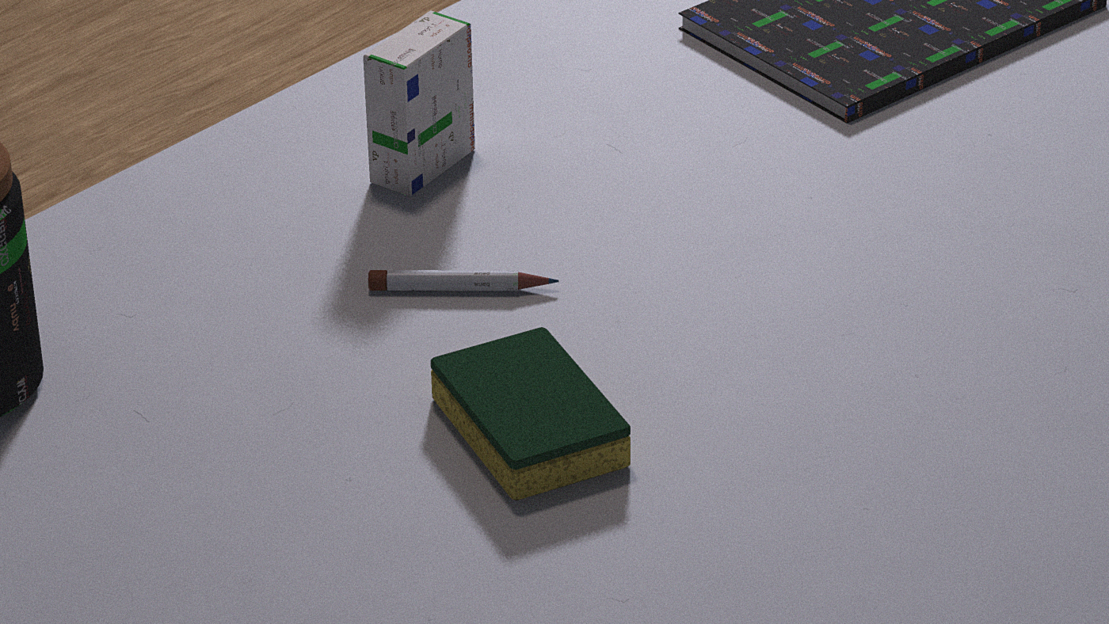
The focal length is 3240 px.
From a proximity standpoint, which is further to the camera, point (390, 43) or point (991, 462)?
point (390, 43)

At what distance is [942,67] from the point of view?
2.013m

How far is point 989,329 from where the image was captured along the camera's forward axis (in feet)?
5.869

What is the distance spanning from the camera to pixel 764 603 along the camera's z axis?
5.228 ft

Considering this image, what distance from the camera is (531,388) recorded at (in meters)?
1.703

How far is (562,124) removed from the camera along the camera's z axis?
1981 mm

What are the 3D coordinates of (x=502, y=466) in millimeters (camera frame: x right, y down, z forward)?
(-27, 80, 1663)

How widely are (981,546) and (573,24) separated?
58.6 centimetres

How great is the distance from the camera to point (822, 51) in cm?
202.8

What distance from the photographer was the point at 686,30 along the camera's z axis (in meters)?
2.075

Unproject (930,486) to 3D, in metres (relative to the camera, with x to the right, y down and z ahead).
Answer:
(0.194, 0.090, 1.670)

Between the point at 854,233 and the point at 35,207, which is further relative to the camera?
the point at 35,207

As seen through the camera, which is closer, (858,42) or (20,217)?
(20,217)

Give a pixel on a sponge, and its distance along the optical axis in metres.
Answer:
(530, 412), 1.684 metres

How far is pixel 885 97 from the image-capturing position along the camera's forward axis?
6.527ft

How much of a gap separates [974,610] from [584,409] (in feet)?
0.773

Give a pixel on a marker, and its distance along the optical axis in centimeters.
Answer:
(454,280), 182.2 centimeters

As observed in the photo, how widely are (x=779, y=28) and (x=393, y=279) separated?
366 millimetres

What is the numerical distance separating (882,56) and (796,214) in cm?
17.8
